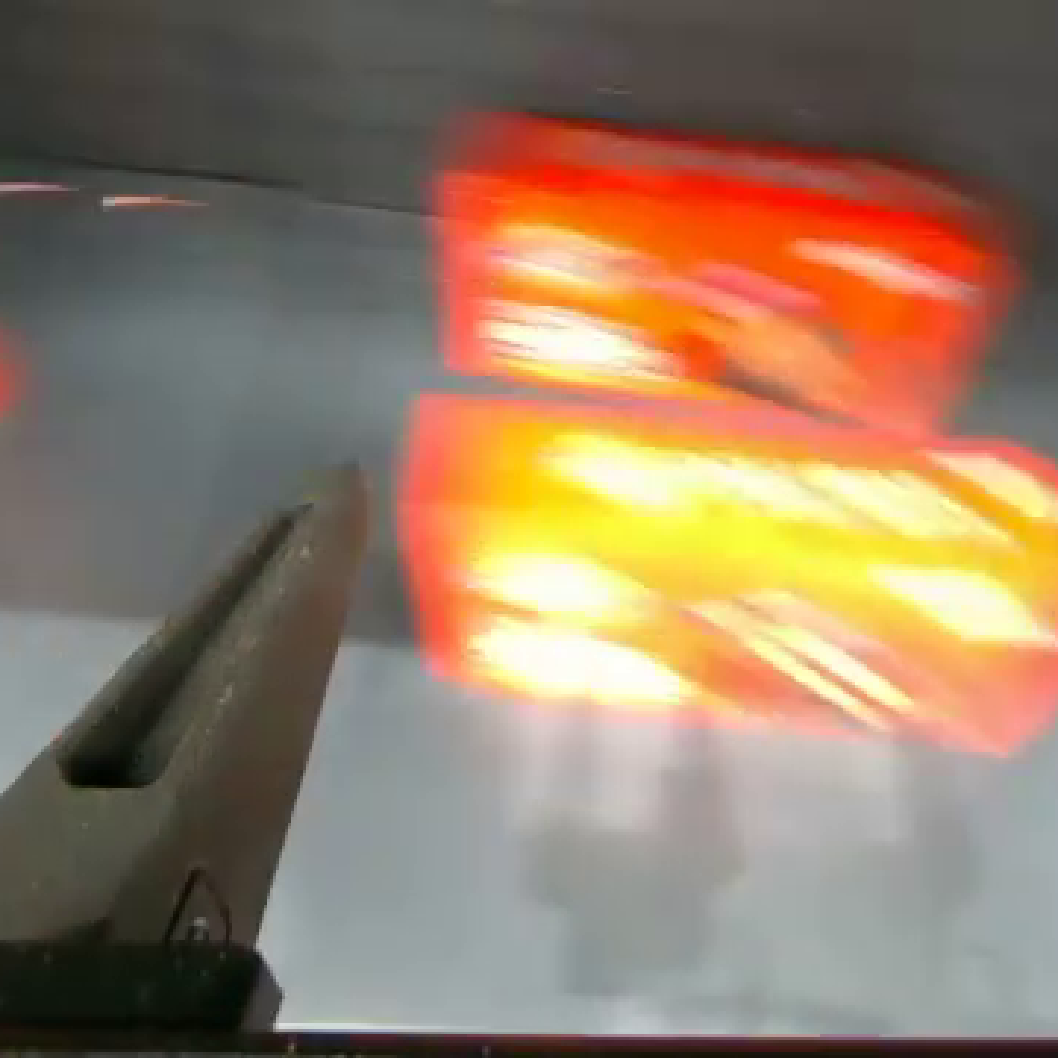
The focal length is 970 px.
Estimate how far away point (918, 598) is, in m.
0.309
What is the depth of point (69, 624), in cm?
34.1
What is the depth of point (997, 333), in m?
0.467
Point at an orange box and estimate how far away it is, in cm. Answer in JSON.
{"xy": [674, 265], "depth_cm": 38.4}
